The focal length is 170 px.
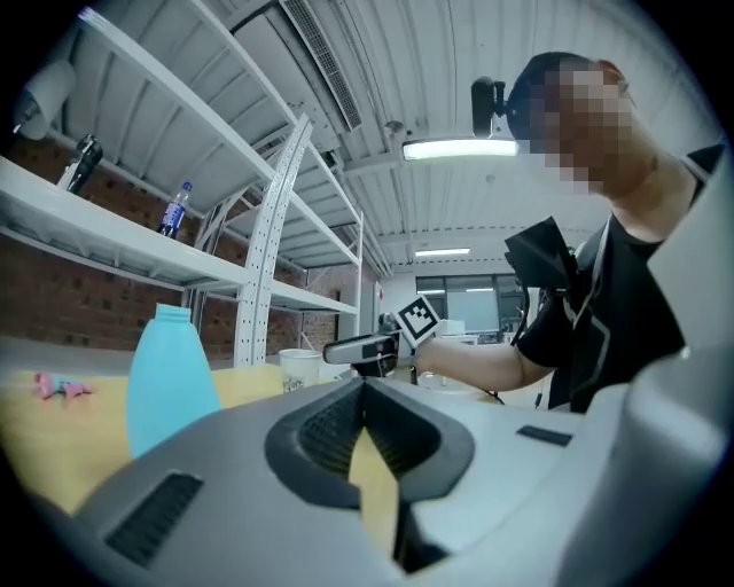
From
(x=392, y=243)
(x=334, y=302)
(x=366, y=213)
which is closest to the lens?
(x=334, y=302)

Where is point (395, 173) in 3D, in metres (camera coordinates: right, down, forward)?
(0.376, -1.603, 2.020)

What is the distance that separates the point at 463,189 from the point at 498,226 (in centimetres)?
141.6

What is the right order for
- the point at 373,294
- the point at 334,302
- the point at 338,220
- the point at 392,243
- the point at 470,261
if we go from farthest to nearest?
the point at 470,261 > the point at 392,243 > the point at 373,294 > the point at 338,220 > the point at 334,302

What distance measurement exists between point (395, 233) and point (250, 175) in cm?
327.4

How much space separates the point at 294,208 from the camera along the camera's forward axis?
0.750 m

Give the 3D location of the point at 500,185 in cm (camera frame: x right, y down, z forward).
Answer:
(195.5, -159.2, 190.8)

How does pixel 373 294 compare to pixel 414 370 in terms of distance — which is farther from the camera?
pixel 373 294

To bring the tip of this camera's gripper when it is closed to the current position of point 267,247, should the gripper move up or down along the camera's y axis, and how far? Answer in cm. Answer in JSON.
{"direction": "up", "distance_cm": 22.1}

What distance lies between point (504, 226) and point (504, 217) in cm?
33.7

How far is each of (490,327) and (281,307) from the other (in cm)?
523.6

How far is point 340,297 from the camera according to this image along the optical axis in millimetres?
2541

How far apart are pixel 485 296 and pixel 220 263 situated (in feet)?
18.541

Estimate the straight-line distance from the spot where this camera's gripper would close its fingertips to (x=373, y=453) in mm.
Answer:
119

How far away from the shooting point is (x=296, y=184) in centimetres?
105.9

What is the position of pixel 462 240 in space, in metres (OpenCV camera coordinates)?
(2.128, -1.192, 3.468)

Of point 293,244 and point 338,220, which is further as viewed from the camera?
point 338,220

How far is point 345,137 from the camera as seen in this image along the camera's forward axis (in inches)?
59.23

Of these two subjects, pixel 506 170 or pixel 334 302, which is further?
pixel 506 170

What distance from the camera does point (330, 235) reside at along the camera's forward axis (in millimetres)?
1007

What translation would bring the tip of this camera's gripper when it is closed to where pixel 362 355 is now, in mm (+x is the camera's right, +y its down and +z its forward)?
(-14, 44, 151)

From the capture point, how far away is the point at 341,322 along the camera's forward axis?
231.4 centimetres

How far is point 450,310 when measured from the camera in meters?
4.705

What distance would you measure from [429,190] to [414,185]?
26.2 cm

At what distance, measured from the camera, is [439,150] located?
4.207 feet

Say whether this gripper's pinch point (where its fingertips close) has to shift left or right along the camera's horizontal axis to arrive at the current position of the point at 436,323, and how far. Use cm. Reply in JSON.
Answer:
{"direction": "right", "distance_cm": 10.6}

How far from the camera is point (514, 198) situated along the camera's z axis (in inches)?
82.30
